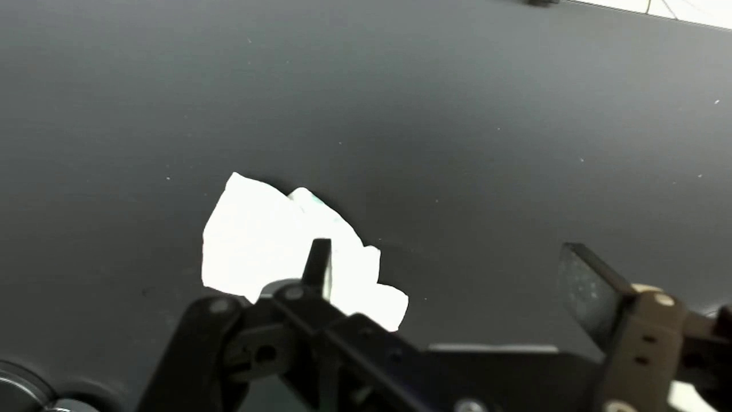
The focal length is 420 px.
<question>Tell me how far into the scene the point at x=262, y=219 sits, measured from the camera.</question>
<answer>42.0 centimetres</answer>
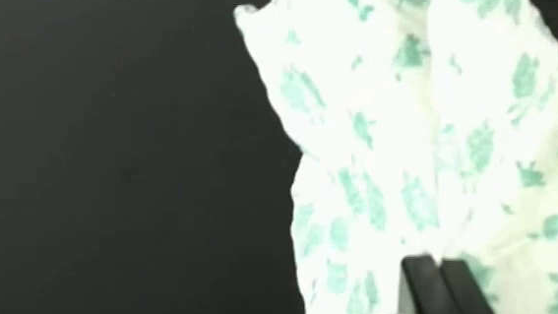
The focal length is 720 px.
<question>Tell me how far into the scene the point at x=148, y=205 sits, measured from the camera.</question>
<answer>44.9 centimetres</answer>
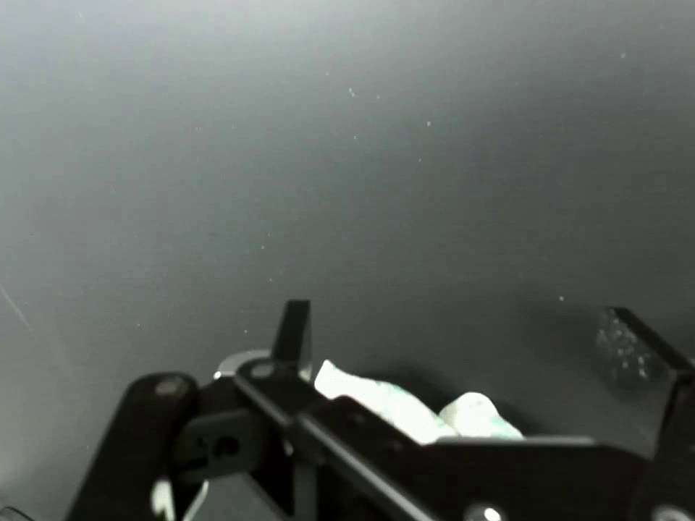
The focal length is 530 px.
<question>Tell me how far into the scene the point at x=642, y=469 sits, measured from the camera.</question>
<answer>8.6 centimetres</answer>
